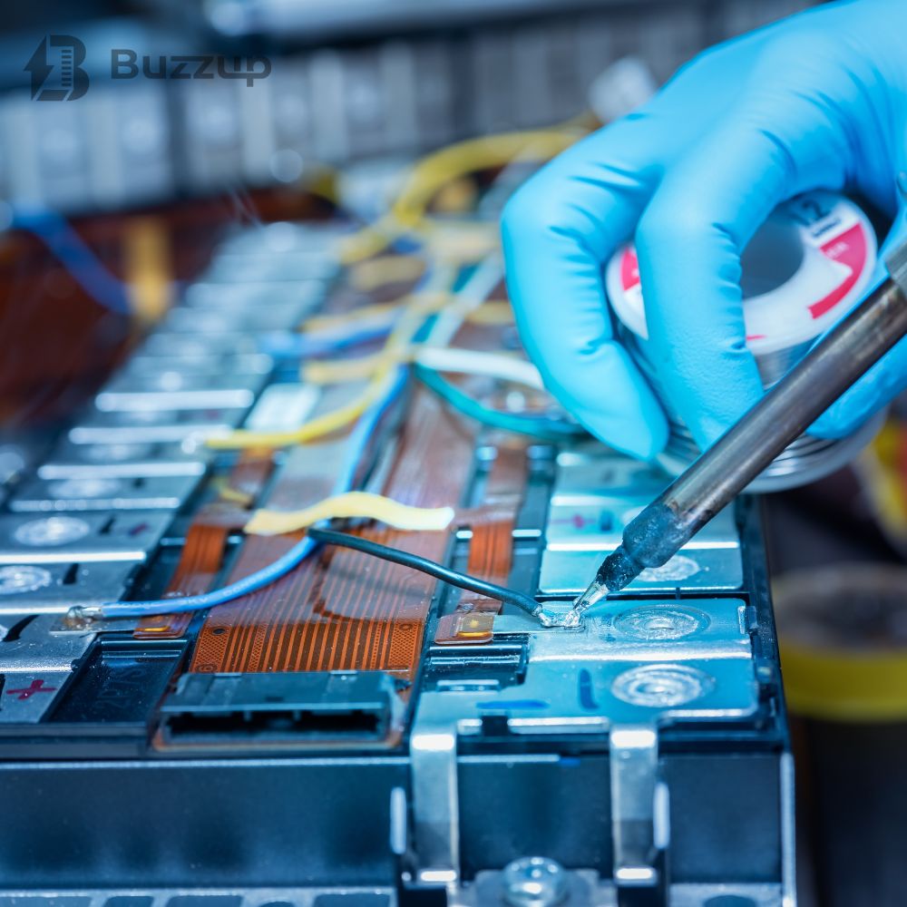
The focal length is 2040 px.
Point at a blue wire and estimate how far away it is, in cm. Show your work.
Position in the image: (294, 551)
Edges: (103, 616), (408, 374)
Apparent size = √((408 - 103)² + (616 - 374)²) = 389 px
Real size ≈ 7.4 cm
Depth = focal length · real size / apparent size = 2040 · 7.4 / 389 = 38.8 cm
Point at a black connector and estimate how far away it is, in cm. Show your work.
Position in the image: (278, 707)
Edges: (160, 713), (393, 702)
Apparent size = √((393 - 160)² + (713 - 702)²) = 233 px
Real size ≈ 3.9 cm
Depth = focal length · real size / apparent size = 2040 · 3.9 / 233 = 34.1 cm
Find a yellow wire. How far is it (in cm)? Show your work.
Position in the image: (442, 175)
Edges: (340, 248), (578, 131)
Apparent size = √((578 - 340)² + (248 - 131)²) = 265 px
Real size ≈ 8.8 cm
Depth = focal length · real size / apparent size = 2040 · 8.8 / 265 = 67.7 cm
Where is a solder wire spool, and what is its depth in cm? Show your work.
Position in the image: (775, 319)
Edges: (679, 472), (832, 194)
Apparent size = √((832 - 679)² + (472 - 194)²) = 317 px
Real size ≈ 6.2 cm
Depth = focal length · real size / apparent size = 2040 · 6.2 / 317 = 39.9 cm
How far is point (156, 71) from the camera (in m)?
0.670
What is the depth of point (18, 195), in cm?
66.4
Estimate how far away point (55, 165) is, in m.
0.666
